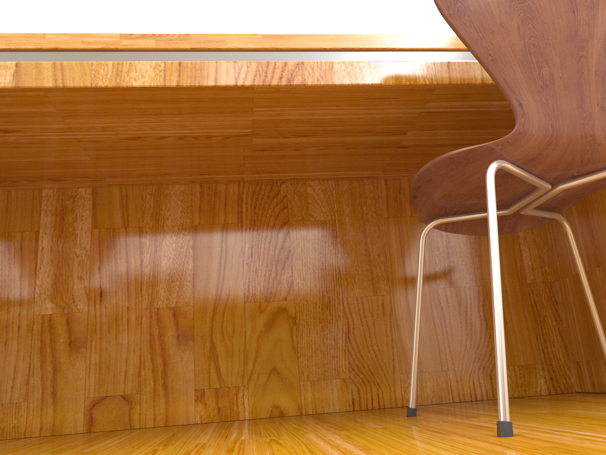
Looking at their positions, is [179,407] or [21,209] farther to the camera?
[21,209]

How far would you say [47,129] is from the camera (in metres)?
0.98

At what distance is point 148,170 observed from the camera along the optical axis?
1.19 meters

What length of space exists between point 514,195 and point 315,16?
421 cm

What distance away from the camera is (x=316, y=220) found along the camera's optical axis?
4.28ft

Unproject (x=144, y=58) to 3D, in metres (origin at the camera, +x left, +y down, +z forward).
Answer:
(0.43, -0.46, 1.43)

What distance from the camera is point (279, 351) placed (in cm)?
121

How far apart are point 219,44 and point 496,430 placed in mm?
1205

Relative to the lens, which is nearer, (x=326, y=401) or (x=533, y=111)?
(x=533, y=111)

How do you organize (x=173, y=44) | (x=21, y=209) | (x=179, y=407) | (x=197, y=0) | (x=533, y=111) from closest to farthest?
(x=533, y=111) < (x=179, y=407) < (x=21, y=209) < (x=173, y=44) < (x=197, y=0)

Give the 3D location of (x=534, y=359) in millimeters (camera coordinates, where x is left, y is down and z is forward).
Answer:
(-556, 318, 1262)

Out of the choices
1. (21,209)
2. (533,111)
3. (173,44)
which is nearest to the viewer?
(533,111)

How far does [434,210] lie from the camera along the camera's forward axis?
0.99m

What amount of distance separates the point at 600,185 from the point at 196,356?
877mm

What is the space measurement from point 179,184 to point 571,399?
3.23 ft

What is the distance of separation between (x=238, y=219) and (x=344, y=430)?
63 cm

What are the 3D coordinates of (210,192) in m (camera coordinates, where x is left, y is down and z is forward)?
(0.23, -0.09, 1.30)

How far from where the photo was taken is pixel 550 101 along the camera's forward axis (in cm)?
76

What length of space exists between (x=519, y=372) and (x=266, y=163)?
776 mm

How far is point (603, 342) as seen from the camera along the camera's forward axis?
1.00 m

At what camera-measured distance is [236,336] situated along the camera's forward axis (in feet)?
3.96

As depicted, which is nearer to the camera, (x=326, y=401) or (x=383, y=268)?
(x=326, y=401)

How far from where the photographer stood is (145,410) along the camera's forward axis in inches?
45.0
